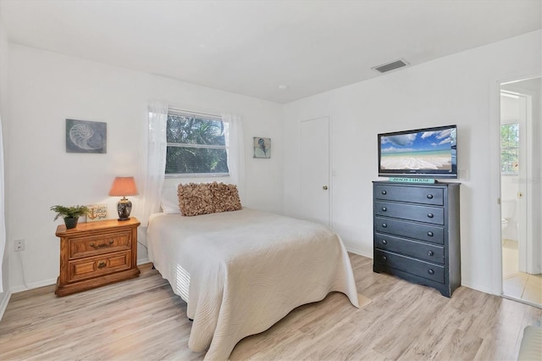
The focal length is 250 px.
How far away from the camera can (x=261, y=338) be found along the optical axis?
1.84 metres

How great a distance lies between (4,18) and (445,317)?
4.43m

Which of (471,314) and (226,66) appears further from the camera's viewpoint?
(226,66)

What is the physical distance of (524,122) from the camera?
2965 mm

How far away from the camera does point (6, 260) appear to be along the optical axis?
244 cm

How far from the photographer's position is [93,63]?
9.58 ft

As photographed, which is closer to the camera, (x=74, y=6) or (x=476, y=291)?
(x=74, y=6)

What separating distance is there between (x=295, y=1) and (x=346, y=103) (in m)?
2.10

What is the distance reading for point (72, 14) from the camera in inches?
80.4

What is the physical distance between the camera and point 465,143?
265cm

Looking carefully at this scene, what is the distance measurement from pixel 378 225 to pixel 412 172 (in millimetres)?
729

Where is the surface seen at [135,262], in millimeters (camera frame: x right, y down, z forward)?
(-1537, 924, 2852)

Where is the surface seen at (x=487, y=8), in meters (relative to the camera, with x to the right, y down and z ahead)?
(1.67, -1.32, 1.94)

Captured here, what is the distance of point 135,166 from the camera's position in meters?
3.21

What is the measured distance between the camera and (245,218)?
291 cm

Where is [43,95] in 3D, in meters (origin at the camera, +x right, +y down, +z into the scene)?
(-2.40, -0.90, 2.66)

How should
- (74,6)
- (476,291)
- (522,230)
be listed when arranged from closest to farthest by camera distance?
(74,6) → (476,291) → (522,230)

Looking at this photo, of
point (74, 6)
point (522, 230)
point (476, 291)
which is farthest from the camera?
point (522, 230)

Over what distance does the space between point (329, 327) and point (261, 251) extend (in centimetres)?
82

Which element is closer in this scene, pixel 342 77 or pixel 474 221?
pixel 474 221

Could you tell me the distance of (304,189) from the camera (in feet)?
14.6

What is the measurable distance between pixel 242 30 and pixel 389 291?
2874 millimetres

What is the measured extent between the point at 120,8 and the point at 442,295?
12.4ft
